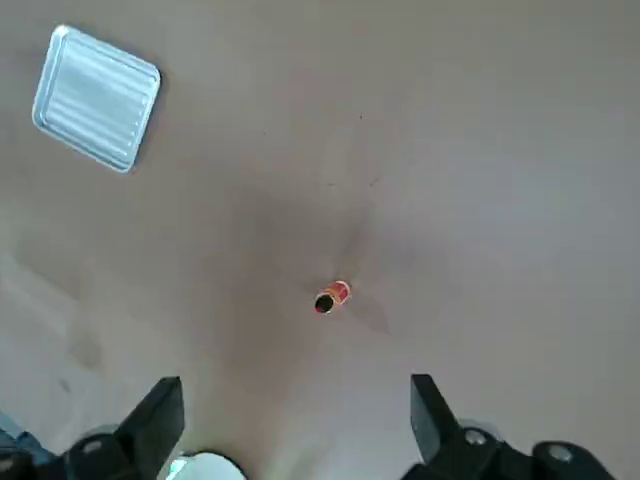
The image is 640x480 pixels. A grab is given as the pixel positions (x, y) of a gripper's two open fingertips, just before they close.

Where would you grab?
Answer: [[320, 284], [341, 311]]

